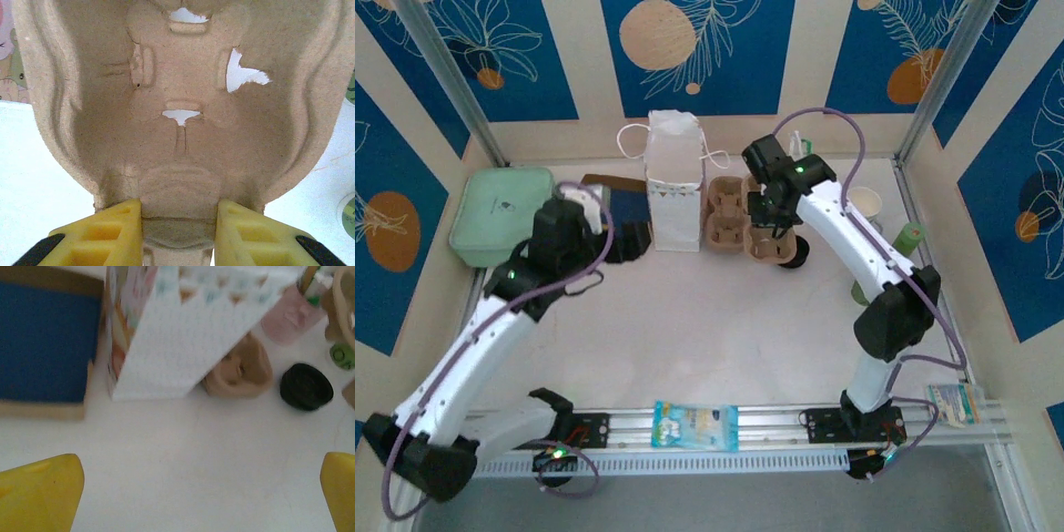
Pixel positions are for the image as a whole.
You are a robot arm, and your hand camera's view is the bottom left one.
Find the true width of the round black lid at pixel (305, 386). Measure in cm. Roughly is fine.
8 cm.
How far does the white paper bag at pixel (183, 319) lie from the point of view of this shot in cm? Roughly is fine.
25 cm.
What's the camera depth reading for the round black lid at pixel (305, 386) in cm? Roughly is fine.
49 cm.
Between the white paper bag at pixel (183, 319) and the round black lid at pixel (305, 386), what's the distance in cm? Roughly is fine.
33 cm.
